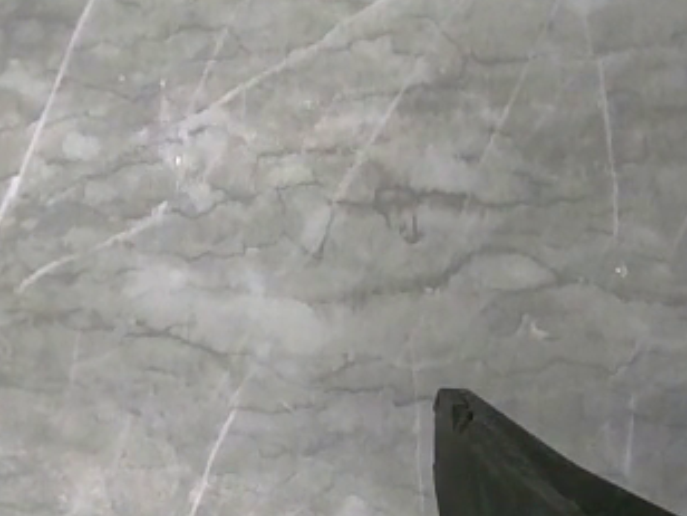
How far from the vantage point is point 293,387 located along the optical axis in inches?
8.58

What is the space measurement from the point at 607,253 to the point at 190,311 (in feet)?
0.302

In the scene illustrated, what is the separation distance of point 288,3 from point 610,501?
14.5cm

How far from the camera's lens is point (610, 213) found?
0.200m

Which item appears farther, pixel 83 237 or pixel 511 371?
pixel 83 237

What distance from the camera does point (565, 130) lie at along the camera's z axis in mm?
201

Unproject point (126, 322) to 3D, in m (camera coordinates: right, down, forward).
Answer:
(-0.052, 0.015, 0.227)

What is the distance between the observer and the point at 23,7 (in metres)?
0.230

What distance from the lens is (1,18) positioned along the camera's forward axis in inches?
9.10

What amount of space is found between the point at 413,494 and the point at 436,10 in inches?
4.07

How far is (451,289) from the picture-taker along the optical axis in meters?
0.208

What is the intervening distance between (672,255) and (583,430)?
0.129 ft

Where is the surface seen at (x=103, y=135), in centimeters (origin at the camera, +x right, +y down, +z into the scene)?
(-5.7, -2.9, 22.6)

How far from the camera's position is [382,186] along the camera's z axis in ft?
0.692

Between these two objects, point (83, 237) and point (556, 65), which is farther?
point (83, 237)

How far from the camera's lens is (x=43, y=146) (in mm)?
230

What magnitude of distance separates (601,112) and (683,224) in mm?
27

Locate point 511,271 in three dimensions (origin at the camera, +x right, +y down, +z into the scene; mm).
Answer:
(34, 3, 205)

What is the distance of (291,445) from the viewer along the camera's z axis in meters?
0.219

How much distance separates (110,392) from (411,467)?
74 millimetres
